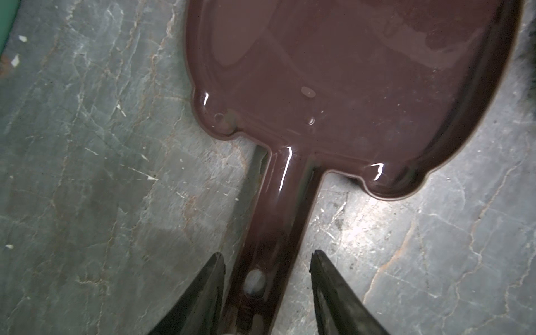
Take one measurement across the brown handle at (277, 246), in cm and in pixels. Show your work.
Physical size ≈ 3.1 cm
Opposite edges: (245, 236), (296, 253)
Size in pixels = √((296 - 245)² + (253 - 236)²) = 54 px
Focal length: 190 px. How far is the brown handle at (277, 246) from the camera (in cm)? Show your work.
Depth = focal length × physical size / size in pixels = 190 × 3.1 / 54 = 10.9 cm
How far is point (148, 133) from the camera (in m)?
0.12
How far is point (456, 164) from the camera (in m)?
0.11
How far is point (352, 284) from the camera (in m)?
0.11
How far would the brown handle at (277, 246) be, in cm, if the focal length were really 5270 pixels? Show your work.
Depth = focal length × physical size / size in pixels = 5270 × 3.1 / 54 = 302.5 cm
